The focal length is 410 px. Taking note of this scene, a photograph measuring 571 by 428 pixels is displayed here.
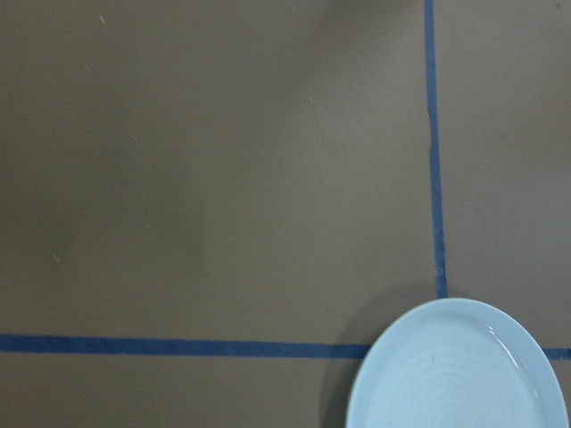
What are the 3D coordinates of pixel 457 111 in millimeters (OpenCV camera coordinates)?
(150, -93, 364)

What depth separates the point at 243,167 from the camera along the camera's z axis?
0.298 m

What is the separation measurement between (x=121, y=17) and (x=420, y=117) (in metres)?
0.243

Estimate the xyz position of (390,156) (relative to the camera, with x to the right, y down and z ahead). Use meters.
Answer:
(0.084, -0.048, 0.334)

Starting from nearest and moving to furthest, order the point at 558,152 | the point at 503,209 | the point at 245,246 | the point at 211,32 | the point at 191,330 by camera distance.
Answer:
the point at 191,330, the point at 245,246, the point at 211,32, the point at 503,209, the point at 558,152

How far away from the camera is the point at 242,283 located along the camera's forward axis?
0.282 metres

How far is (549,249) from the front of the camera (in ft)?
1.197

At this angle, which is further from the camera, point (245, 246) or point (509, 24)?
point (509, 24)

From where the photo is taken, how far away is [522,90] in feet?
1.285

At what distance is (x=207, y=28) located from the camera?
1.013 feet

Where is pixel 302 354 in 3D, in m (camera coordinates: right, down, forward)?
(0.012, 0.095, 0.285)

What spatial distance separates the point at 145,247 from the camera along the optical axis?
0.269 m

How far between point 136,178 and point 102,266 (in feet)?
0.198

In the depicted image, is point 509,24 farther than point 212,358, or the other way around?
point 509,24

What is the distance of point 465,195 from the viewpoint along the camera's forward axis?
34.9 centimetres

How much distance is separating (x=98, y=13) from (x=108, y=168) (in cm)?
11.1

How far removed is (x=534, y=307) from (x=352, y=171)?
7.69 inches

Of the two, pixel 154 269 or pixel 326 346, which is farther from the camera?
pixel 326 346

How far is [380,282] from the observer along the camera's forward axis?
0.312 m

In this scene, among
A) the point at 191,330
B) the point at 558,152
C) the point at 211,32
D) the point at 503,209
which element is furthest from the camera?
the point at 558,152

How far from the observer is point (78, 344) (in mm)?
247

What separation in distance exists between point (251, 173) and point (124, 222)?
92 millimetres

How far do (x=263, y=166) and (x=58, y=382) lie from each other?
7.37 inches
